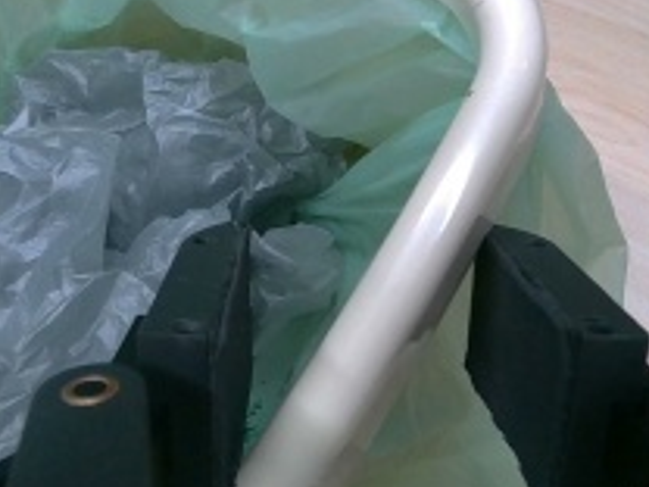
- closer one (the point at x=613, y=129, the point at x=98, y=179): The point at x=98, y=179
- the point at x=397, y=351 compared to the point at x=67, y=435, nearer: The point at x=67, y=435
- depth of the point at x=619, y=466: 3in
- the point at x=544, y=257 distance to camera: 3in
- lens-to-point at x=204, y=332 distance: 3in
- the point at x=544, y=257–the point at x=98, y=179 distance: 3in
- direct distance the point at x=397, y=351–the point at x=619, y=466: 1in
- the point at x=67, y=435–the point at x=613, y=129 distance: 9in
